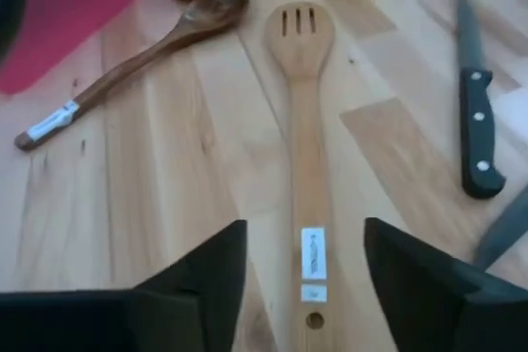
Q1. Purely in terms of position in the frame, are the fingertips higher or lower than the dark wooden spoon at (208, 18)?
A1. lower

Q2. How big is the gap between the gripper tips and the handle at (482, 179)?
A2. 12 cm

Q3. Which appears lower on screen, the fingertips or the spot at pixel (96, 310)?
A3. the spot at pixel (96, 310)

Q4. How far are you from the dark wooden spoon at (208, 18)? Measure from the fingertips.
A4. 25 cm

